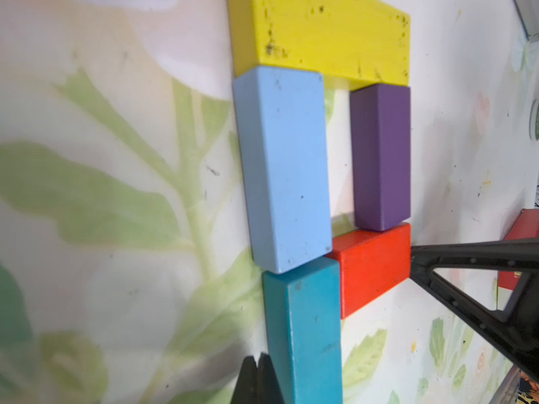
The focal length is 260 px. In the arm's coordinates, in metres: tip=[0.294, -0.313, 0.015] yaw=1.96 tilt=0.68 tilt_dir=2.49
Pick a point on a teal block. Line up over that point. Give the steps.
Teal block: at (306, 361)
Where the gripper would land: (247, 358)
Offset right in the image: about 0.019 m
Offset up in the image: about -0.001 m
Image right, in the arm's axes = (cos(yaw), sin(yaw)) = (cos(1.96), sin(1.96)) = (-0.379, 0.925)
Image up, in the arm's axes = (-sin(yaw), cos(yaw)) = (-0.925, -0.379)
Move = offset right * image right + offset up * image up = 0.019 * (-0.379, 0.925) + (-0.001) * (-0.925, -0.379) = (-0.006, 0.018) m
Goal = tip + move = (0.294, -0.313) + (-0.006, 0.018) = (0.288, -0.295) m
Length of the move = sqrt((-0.006)^2 + 0.018^2) = 0.019 m
Lined up already (within 0.02 m)? 0.019 < 0.02, so yes
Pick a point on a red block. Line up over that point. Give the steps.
Red block: at (370, 269)
Where the gripper would land: (247, 358)
Offset right in the image: about 0.060 m
Offset up in the image: about 0.026 m
Image right, in the arm's axes = (cos(yaw), sin(yaw)) = (cos(1.96), sin(1.96)) = (-0.379, 0.925)
Image up, in the arm's axes = (-sin(yaw), cos(yaw)) = (-0.925, -0.379)
Move = offset right * image right + offset up * image up = 0.060 * (-0.379, 0.925) + 0.026 * (-0.925, -0.379) = (-0.047, 0.046) m
Goal = tip + move = (0.294, -0.313) + (-0.047, 0.046) = (0.247, -0.267) m
Length of the move = sqrt((-0.047)^2 + 0.046^2) = 0.066 m
Lined up already (within 0.02 m)? 0.066 >= 0.02, so no
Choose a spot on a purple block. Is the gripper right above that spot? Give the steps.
Purple block: at (380, 157)
Where the gripper would land: (247, 358)
Offset right in the image: about 0.064 m
Offset up in the image: about 0.074 m
Image right, in the arm's axes = (cos(yaw), sin(yaw)) = (cos(1.96), sin(1.96)) = (-0.379, 0.925)
Image up, in the arm's axes = (-sin(yaw), cos(yaw)) = (-0.925, -0.379)
Move = offset right * image right + offset up * image up = 0.064 * (-0.379, 0.925) + 0.074 * (-0.925, -0.379) = (-0.093, 0.031) m
Goal = tip + move = (0.294, -0.313) + (-0.093, 0.031) = (0.201, -0.282) m
Length of the move = sqrt((-0.093)^2 + 0.031^2) = 0.098 m
Lined up (within 0.02 m)? 0.098 >= 0.02, so no
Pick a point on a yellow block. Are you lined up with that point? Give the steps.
Yellow block: at (322, 39)
Where the gripper would land: (247, 358)
Offset right in the image: about 0.024 m
Offset up in the image: about 0.109 m
Image right, in the arm's axes = (cos(yaw), sin(yaw)) = (cos(1.96), sin(1.96)) = (-0.379, 0.925)
Image up, in the arm's axes = (-sin(yaw), cos(yaw)) = (-0.925, -0.379)
Move = offset right * image right + offset up * image up = 0.024 * (-0.379, 0.925) + 0.109 * (-0.925, -0.379) = (-0.110, -0.019) m
Goal = tip + move = (0.294, -0.313) + (-0.110, -0.019) = (0.184, -0.332) m
Length of the move = sqrt((-0.110)^2 + (-0.019)^2) = 0.112 m
Lined up (within 0.02 m)? 0.112 >= 0.02, so no
